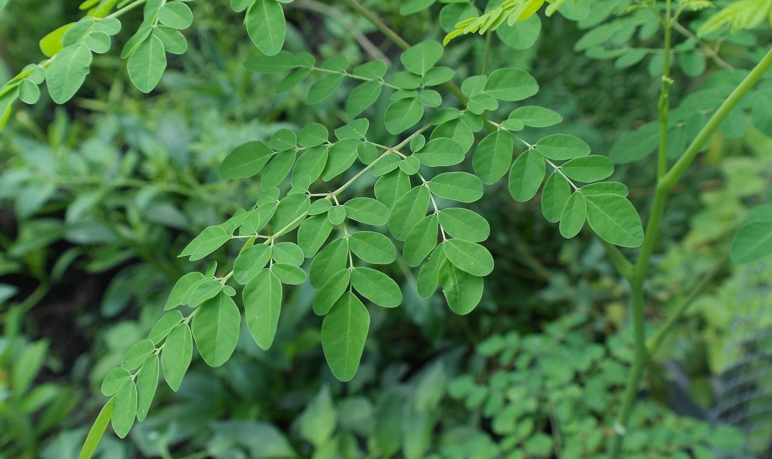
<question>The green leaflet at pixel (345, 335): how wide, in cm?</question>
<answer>1.0</answer>
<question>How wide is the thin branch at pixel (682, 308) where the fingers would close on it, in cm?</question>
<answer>0.3</answer>
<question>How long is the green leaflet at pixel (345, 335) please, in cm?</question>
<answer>2.0</answer>
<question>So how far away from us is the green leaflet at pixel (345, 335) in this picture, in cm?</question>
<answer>16.0</answer>
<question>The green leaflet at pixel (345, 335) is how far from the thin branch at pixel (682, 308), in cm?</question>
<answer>12.7</answer>
